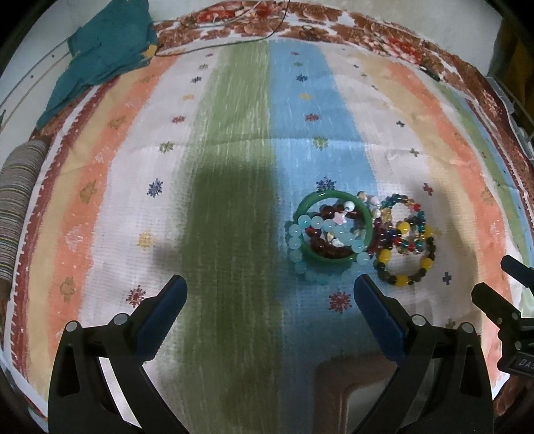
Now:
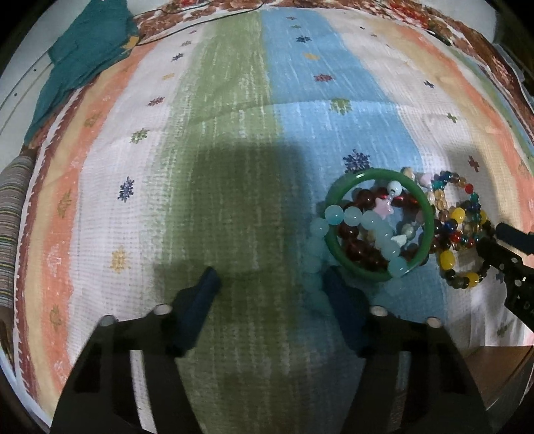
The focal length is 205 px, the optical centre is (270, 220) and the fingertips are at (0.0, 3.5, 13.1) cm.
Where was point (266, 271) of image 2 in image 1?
[256, 252]
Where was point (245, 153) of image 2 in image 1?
[248, 173]
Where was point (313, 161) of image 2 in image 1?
[295, 182]
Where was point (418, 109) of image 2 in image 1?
[383, 146]
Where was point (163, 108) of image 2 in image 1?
[185, 127]
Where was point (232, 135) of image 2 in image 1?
[239, 158]
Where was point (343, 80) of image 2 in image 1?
[327, 120]
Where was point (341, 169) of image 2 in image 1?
[314, 190]
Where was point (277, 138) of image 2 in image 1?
[271, 164]
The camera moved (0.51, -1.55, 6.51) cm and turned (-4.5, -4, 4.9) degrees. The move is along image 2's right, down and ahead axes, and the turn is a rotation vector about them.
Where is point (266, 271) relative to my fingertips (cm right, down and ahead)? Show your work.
In image 1: (256, 252)
Lens distortion: small
With the camera's turn undone = (256, 252) rotated by (4.5, 4, -4.9) degrees = (272, 236)
Shift in y = 236 - 271 = -35 px
Pixels from centre = 236 - 220 = 16 px
Depth = (focal length × move down - pixels from centre × move ahead) / shift = (205 × (-1.55) - 16 × 6.51) / (-35) = (-317.75 - 104.16) / (-35) = -421.91 / (-35) = 12.1 cm
Right of the camera = (x - centre x) × depth / focal length = (266 - 270) × 12.1 / 205 = -0.2 cm
Down from the camera = (y - centre y) × depth / focal length = (271 - 220) × 12.1 / 205 = 3.0 cm
Offset = (right, down, depth) - fingertips = (-0.2, 3.0, 12.1) - (0.0, 3.5, 13.1) = (-0.2, -0.5, -1.0) cm
If I closed now, would that point be between the fingertips? yes
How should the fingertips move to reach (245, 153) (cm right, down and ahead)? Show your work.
In image 1: (248, 173)
Lens distortion: too large to triangulate
Depth ≈ 14.6 cm
Right of the camera ≈ -1.9 cm
Down from the camera ≈ -4.9 cm
Offset = (right, down, depth) - fingertips = (-1.9, -4.9, 14.6) - (0.0, 3.5, 13.1) = (-1.9, -8.4, 1.5) cm
If I closed now, would that point be between the fingertips? no
